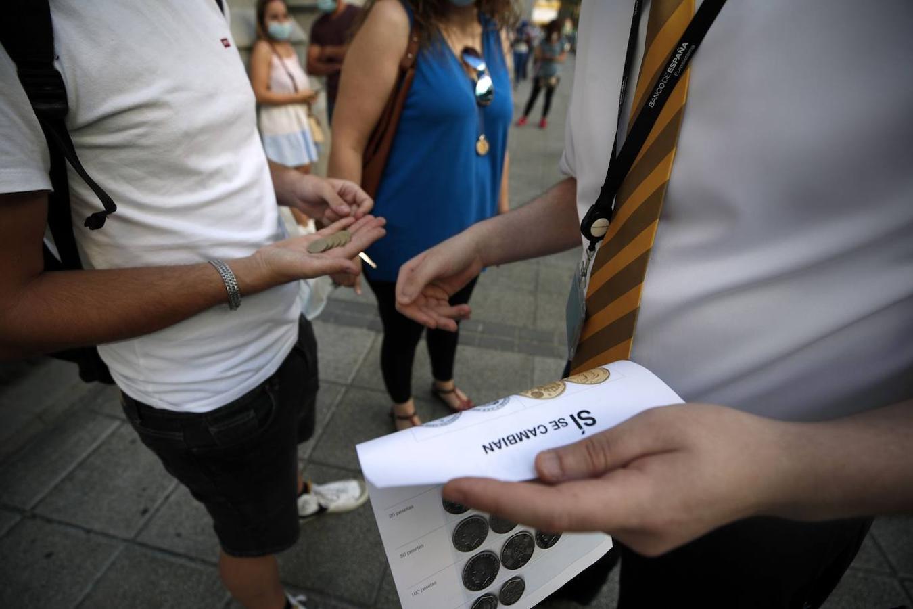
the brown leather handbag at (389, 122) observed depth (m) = 1.341
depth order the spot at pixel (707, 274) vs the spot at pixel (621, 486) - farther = spot at pixel (707, 274)
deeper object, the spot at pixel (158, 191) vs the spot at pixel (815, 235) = spot at pixel (158, 191)
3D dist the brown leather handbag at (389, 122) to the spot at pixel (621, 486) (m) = 1.084
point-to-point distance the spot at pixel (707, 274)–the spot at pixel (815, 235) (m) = 0.124
